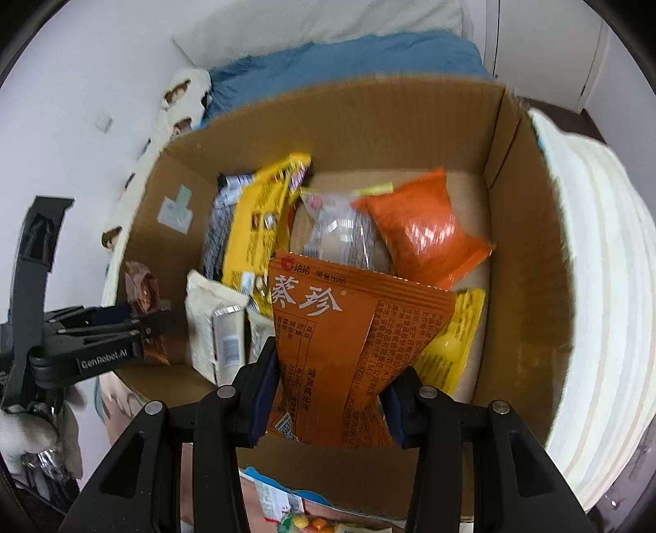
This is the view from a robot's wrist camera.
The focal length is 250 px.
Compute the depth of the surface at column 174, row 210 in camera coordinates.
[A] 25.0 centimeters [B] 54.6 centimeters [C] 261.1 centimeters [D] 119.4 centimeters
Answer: A
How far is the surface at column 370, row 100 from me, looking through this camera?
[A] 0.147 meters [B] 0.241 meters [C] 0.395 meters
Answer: A
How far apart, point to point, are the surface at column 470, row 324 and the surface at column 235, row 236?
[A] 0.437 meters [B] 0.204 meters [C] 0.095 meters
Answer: B
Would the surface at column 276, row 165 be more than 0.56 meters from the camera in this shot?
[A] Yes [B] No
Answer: B
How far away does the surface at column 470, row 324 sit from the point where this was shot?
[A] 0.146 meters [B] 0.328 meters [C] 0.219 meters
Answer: A
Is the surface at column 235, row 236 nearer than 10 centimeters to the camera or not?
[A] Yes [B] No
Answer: B
